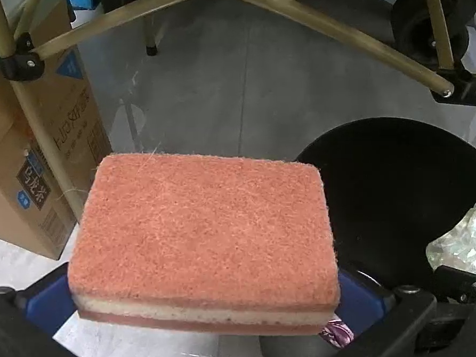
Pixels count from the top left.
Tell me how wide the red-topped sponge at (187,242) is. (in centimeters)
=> 9.1
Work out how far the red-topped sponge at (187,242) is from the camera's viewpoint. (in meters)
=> 0.136
